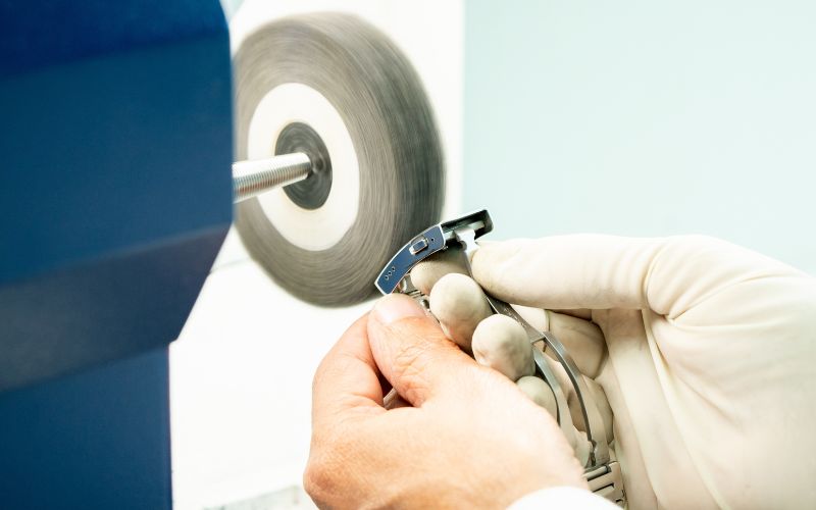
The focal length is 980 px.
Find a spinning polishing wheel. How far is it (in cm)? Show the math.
Position in the image: (330, 154)
Opposite edges: (322, 13), (341, 303)
Apparent span = sqrt((341 - 322)**2 + (303 - 13)**2) = 291 px
Physical span ~ 14.5 cm
Depth = focal length * physical span / apparent span = 980 * 14.5 / 291 = 48.8 cm
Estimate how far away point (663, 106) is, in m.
0.468
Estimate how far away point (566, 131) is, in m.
0.504
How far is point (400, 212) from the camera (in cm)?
47.7
